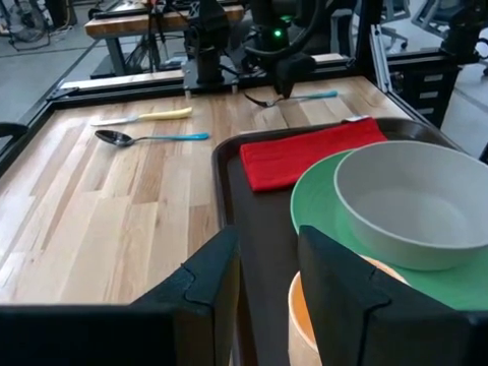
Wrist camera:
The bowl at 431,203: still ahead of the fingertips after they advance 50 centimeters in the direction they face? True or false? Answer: false
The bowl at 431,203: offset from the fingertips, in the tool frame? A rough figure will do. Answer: 9 inches right, 4 inches down, 11 inches forward
